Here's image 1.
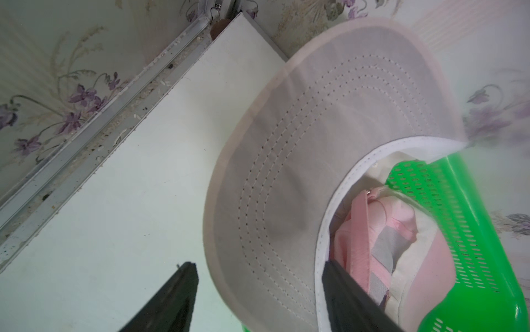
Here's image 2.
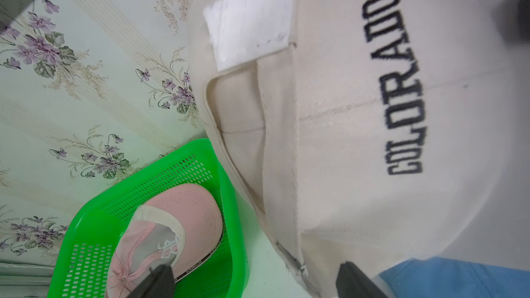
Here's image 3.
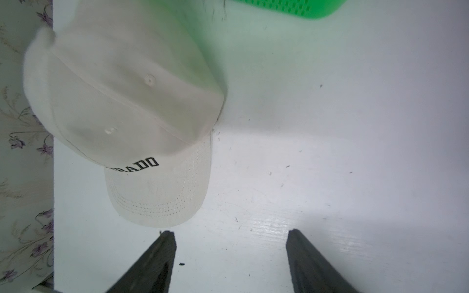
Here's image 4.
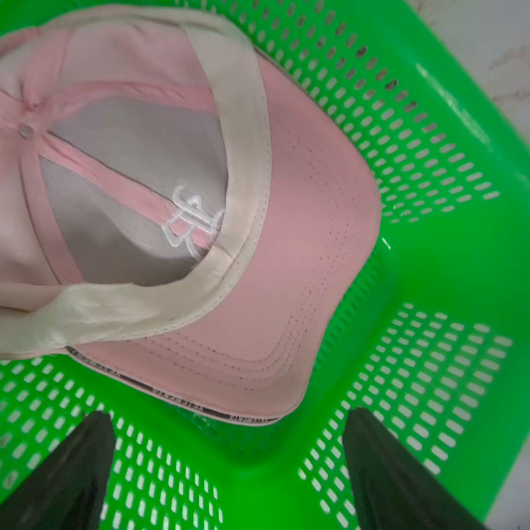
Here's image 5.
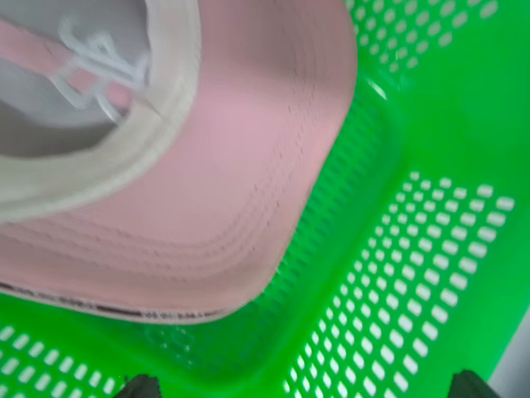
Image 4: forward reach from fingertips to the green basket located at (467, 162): 107 mm
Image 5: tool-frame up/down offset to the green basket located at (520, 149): up 33 mm
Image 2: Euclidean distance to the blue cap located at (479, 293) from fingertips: 201 mm
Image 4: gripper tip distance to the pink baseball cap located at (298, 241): 133 mm
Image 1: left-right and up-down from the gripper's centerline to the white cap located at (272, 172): right 6 mm and up 39 mm
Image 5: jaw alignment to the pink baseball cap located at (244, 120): left 30 mm and up 37 mm
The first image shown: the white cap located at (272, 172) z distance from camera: 99 mm
